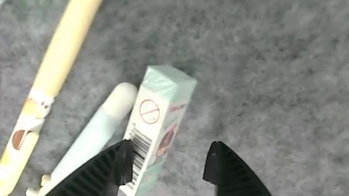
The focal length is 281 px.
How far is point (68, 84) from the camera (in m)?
0.126
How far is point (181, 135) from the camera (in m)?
0.134
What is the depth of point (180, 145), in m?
0.136
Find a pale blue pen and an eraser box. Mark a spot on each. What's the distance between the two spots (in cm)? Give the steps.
Pale blue pen: pixel (96, 135), depth: about 12.5 cm
Eraser box: pixel (159, 123), depth: about 10.8 cm
Difference in the image plane: about 2.8 cm
Depth difference = 12.5 - 10.8 = 1.7 cm
Total distance = sqrt(difference in the image plane^2 + depth difference^2) = sqrt(2.8^2 + 1.7^2) = 3.3 cm
